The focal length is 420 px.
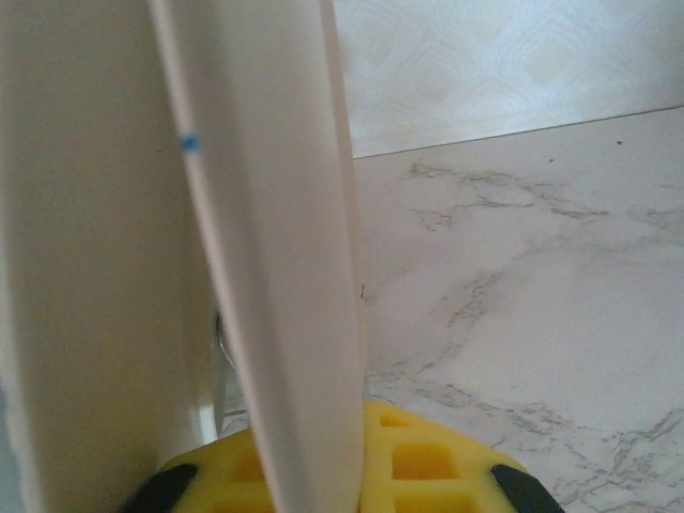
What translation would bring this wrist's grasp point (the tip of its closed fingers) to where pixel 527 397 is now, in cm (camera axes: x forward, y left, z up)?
(11.5, -9.2, -3.2)

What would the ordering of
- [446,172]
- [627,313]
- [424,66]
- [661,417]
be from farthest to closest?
[446,172], [424,66], [627,313], [661,417]

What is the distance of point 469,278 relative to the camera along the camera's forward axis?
0.25 metres

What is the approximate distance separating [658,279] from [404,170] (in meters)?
0.16

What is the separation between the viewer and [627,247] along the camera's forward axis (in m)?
0.23

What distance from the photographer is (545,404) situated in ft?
0.67

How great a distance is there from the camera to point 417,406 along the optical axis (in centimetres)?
22.0

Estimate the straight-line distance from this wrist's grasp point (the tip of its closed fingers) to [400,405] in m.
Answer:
0.14

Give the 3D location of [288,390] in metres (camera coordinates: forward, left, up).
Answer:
(0.050, 0.006, -0.016)

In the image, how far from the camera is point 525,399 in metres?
0.21

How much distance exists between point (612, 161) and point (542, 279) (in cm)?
9.2

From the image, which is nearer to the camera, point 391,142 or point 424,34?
point 424,34

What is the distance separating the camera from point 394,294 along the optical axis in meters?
0.26

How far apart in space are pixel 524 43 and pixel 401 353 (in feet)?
0.61

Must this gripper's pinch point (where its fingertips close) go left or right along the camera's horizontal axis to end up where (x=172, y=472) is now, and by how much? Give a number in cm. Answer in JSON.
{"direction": "left", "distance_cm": 2.6}

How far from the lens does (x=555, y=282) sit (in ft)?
0.76

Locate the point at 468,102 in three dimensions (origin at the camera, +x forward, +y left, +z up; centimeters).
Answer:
(27.0, -8.2, 10.2)

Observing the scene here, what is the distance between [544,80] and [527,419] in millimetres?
196

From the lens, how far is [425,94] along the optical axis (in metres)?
0.27

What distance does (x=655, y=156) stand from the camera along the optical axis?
25.0cm

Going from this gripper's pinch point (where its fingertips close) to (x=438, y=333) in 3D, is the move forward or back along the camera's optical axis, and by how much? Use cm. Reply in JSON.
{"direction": "forward", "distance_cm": 14.3}

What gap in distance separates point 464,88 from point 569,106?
0.231 feet

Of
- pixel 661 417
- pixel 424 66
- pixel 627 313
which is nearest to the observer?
pixel 661 417

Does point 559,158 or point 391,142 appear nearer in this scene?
point 559,158

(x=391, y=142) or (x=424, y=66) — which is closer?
(x=424, y=66)

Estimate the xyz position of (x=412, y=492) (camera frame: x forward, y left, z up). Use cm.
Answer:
(5.8, -1.0, -3.2)

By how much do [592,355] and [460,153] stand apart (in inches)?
6.08
